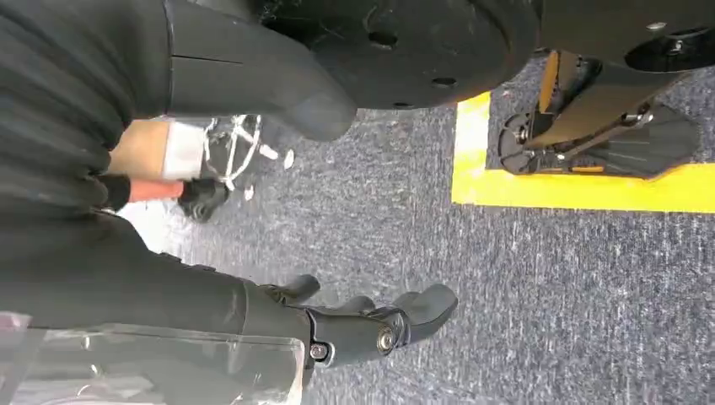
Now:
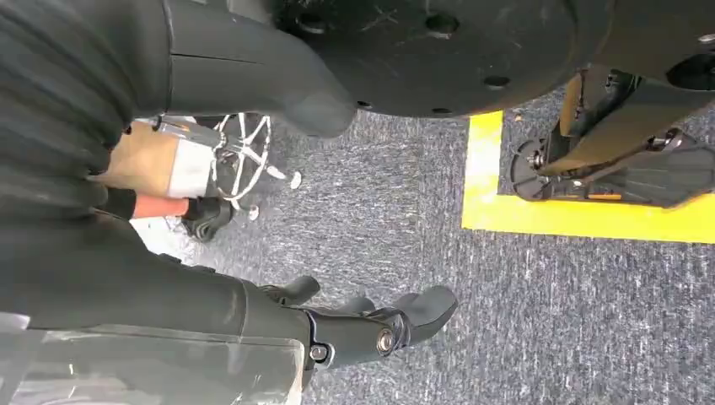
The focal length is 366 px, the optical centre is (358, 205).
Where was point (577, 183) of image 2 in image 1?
[560, 157]
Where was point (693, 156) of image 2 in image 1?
[673, 127]
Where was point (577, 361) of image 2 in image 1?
[559, 326]
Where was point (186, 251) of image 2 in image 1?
[184, 232]
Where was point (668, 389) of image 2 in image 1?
[642, 349]
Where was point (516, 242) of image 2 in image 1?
[503, 215]
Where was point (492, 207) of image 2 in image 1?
[480, 181]
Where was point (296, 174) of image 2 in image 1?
[289, 152]
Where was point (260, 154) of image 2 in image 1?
[252, 134]
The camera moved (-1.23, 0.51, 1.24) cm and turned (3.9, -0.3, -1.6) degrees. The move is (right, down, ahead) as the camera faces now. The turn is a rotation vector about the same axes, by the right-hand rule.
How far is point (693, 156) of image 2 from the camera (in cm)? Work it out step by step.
Same point in image 1: (673, 127)
Lens distortion: small
Corrected for the turn = (673, 127) rotated by (-3.9, 0.3, 1.6) degrees = (674, 161)
Parallax in x = 674 − 693 = -19 px
Pixels from centre = 674 − 358 = 316 px
Depth = (focal length × move right − pixels from centre × move ahead) / parallax = (366 × (-1.23) − 316 × 1.24) / (-19) = (-450.18 − 391.84) / (-19) = -842.02 / (-19) = 44.3 cm
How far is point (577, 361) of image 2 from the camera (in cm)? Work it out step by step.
Same point in image 1: (559, 326)
Lens distortion: small
Corrected for the turn = (559, 326) rotated by (-3.9, 0.3, 1.6) degrees = (563, 361)
Parallax in x = 563 − 577 = -14 px
Pixels from centre = 563 − 358 = 205 px
Depth = (focal length × move right − pixels from centre × move ahead) / parallax = (366 × (-1.23) − 205 × 1.24) / (-14) = (-450.18 − 254.2) / (-14) = -704.38 / (-14) = 50.3 cm
